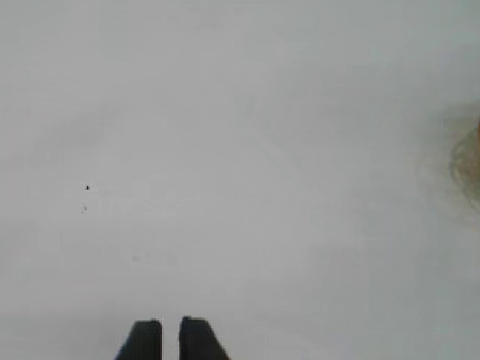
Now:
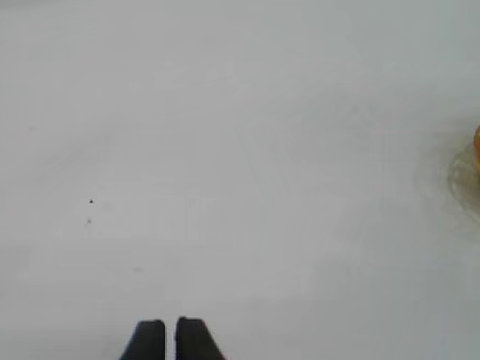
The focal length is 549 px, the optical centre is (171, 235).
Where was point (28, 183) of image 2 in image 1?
[22, 168]
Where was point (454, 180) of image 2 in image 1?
[457, 168]
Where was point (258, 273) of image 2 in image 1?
[256, 261]
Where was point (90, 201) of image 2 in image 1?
[87, 188]
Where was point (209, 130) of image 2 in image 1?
[207, 114]
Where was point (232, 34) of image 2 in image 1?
[232, 14]
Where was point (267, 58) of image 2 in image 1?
[268, 39]
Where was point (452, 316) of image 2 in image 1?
[452, 307]
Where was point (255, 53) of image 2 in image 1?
[256, 35]
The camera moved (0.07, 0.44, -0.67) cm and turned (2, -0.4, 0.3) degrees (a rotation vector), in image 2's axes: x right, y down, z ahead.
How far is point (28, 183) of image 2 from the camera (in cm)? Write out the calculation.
In image 1: (22, 168)
Lens distortion: small
With the camera's turn undone = (22, 168) rotated by (-2, 0.4, -0.3) degrees = (26, 188)
Parallax in y = 188 − 183 = 5 px, too small to triangulate
Depth ≈ 42.1 cm
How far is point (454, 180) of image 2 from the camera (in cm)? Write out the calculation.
In image 1: (457, 168)
Lens distortion: small
With the camera's turn undone = (457, 168) rotated by (-2, 0.4, -0.3) degrees = (461, 186)
Parallax in x = 461 − 454 = 7 px, too small to triangulate
Depth ≈ 42.1 cm
